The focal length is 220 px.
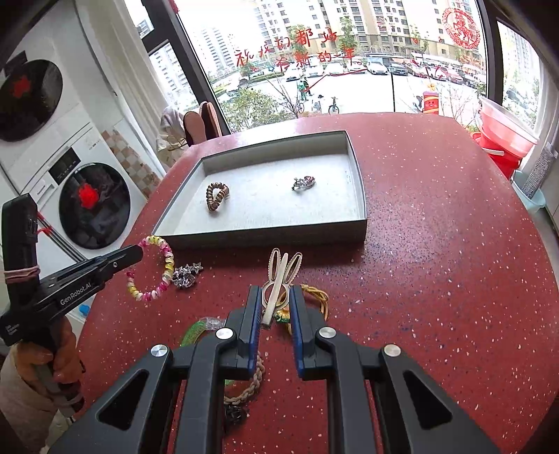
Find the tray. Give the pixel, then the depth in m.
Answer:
[273, 239], 0.237 m

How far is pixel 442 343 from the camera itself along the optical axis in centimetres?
12.8

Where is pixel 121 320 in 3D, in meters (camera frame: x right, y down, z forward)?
(-0.229, 0.123, 0.246)

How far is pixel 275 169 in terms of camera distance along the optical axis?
34.8cm

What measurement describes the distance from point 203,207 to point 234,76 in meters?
1.080

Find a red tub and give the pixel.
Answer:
(507, 136)

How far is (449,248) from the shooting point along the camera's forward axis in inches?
7.01

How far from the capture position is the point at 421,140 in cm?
30.5

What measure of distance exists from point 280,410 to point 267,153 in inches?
14.94

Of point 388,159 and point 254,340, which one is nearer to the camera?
point 254,340

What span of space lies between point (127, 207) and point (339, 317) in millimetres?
1373

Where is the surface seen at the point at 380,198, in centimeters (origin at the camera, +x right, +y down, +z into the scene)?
(13.8, -5.2, 25.0)

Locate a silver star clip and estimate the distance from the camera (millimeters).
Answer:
[187, 276], 255 millimeters

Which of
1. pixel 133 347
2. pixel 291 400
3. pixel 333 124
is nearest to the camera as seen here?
pixel 291 400

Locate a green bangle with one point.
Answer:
(196,330)

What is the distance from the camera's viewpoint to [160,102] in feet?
3.110

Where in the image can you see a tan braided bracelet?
(252, 384)

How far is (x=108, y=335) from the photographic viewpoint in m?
0.235

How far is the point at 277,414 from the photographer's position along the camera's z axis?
13.7 centimetres

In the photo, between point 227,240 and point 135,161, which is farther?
point 135,161

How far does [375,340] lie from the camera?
0.155 meters

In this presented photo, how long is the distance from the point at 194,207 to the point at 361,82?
1.066 metres
